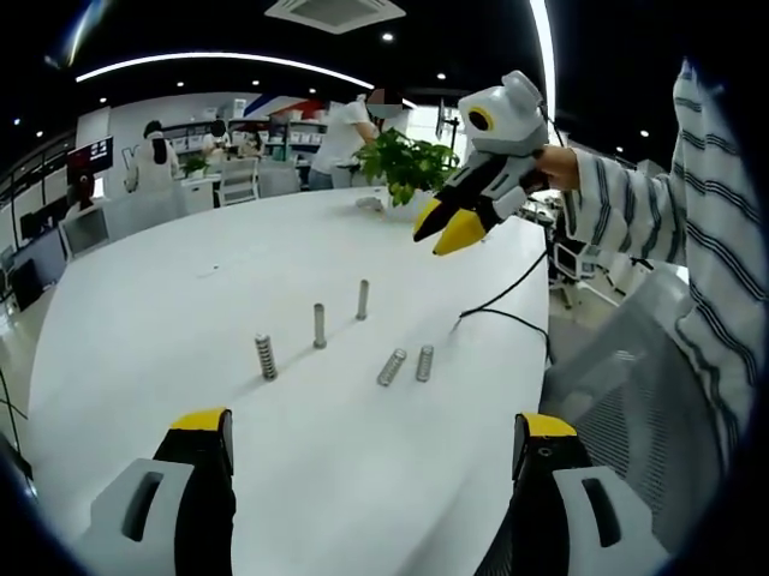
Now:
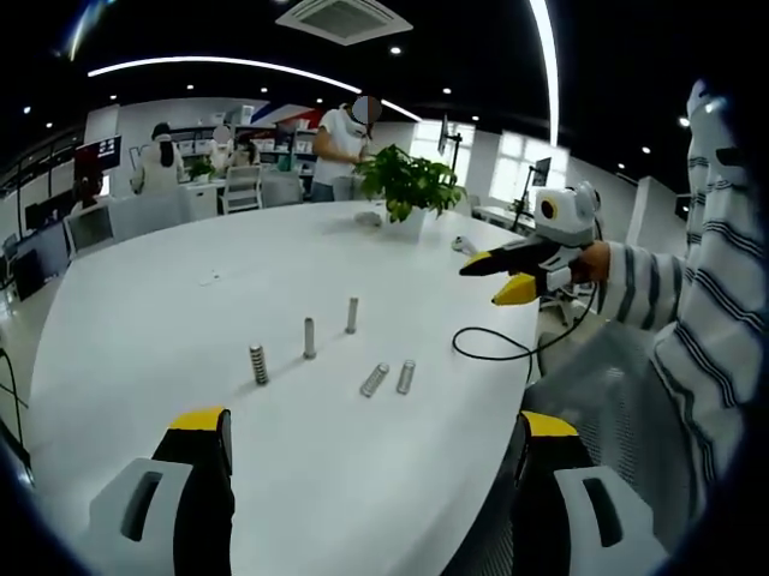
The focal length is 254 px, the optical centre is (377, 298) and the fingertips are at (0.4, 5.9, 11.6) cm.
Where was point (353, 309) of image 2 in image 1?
[364, 293]
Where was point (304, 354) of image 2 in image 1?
[314, 343]
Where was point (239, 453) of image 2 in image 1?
[240, 452]
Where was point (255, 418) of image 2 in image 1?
[262, 413]
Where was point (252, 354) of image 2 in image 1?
[259, 346]
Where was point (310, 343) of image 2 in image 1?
[320, 331]
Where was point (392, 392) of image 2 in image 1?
[411, 380]
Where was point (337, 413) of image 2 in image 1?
[352, 406]
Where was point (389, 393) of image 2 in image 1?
[408, 381]
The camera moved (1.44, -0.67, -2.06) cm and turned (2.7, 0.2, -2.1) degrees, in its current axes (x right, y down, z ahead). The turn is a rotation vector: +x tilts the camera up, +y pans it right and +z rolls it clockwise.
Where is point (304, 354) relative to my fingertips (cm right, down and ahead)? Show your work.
In image 1: (314, 343)
Lens distortion: small
Corrected for the turn = (314, 343) rotated by (-2.7, -0.2, 2.1) degrees = (311, 353)
Shift in x = 311 - 304 = 7 px, too small to triangulate
Estimated depth ≈ 32.5 cm
Right of the camera ≈ -9.8 cm
Down from the camera ≈ 7.5 cm
From the fingertips = (right, down, depth) - fingertips = (-9.8, 7.5, 32.5) - (0.4, 5.9, 11.6) = (-10.2, 1.6, 20.9) cm
Would the fingertips close on that exact spot? no
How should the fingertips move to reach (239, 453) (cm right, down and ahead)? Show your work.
In image 1: (240, 452)
Lens distortion: too large to triangulate
Estimated depth ≈ 18.5 cm
Right of the camera ≈ -13.3 cm
Down from the camera ≈ 14.9 cm
From the fingertips = (right, down, depth) - fingertips = (-13.3, 14.9, 18.5) - (0.4, 5.9, 11.6) = (-13.7, 9.0, 6.9) cm
Would the fingertips close on that exact spot? no
